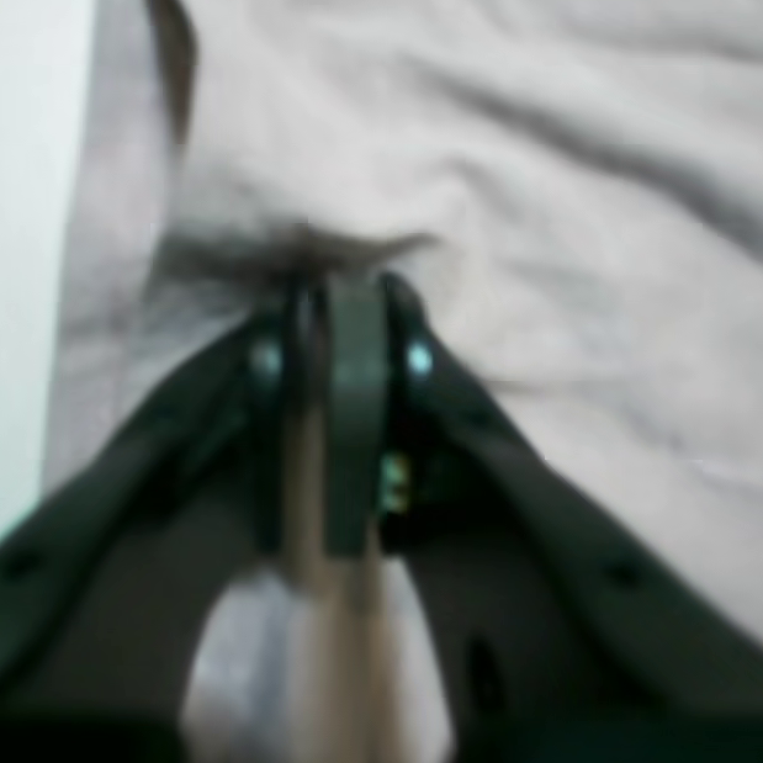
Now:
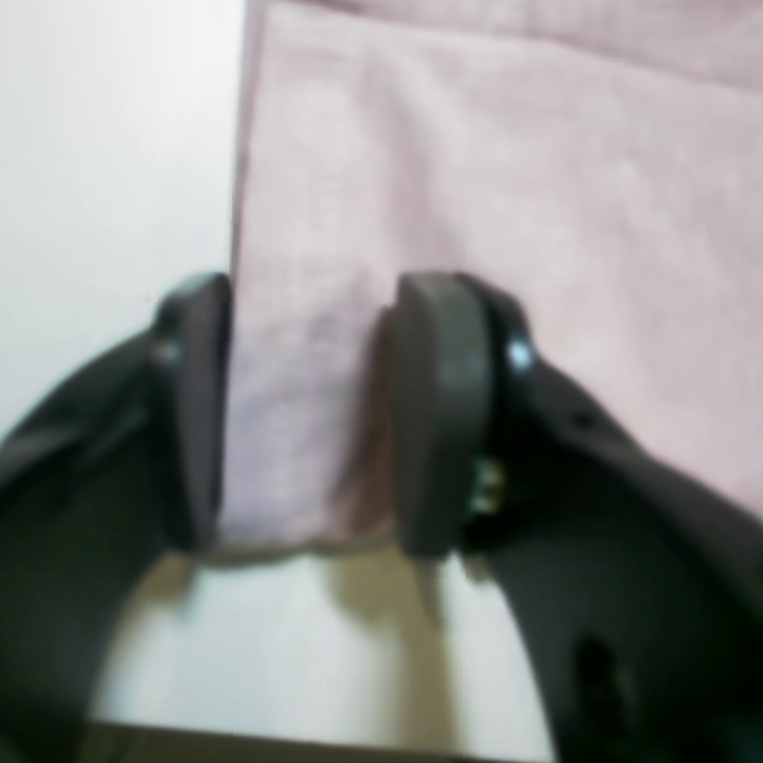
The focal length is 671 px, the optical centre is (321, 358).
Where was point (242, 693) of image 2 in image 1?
out of view
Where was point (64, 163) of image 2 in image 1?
out of view
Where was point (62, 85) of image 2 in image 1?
out of view
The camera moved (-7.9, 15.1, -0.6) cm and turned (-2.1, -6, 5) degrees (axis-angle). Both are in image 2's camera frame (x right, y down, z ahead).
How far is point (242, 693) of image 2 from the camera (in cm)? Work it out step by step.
Same point in image 1: out of view, so can't triangulate
Depth by eye: about 11.4 cm
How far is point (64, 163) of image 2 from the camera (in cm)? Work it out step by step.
Same point in image 1: out of view, so can't triangulate
Depth by eye: about 10.7 cm
